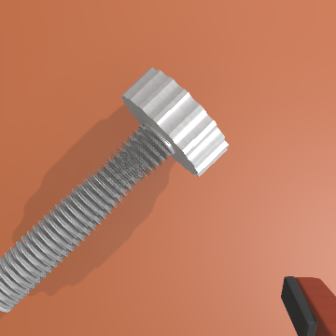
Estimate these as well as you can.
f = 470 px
distance the bolt at <88, 204> to the point at <43, 313> = 5.8 centimeters
which farther the point at <279, 148> vs the bolt at <88, 204> = the point at <279, 148>
the point at <43, 313> z distance from camera = 18.0 centimeters
